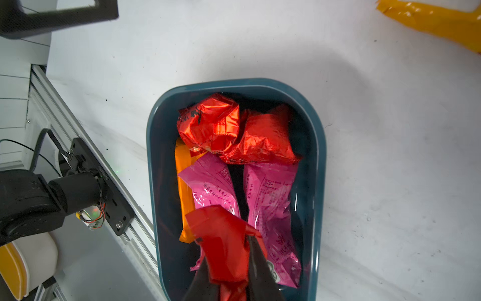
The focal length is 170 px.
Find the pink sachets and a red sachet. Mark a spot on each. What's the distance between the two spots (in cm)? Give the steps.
Pink sachets: at (271, 192), depth ≈ 15.3 cm
Red sachet: at (208, 122), depth ≈ 14.7 cm
Offset in the image plane ≈ 8.1 cm
Depth offset = 15.3 − 14.7 = 0.6 cm
Distance = √(offset in the image plane² + depth offset²) = √(8.1² + 0.6²) = 8.1 cm
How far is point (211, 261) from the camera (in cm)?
6.7
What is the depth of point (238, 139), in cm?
15.1
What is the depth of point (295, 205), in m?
0.181
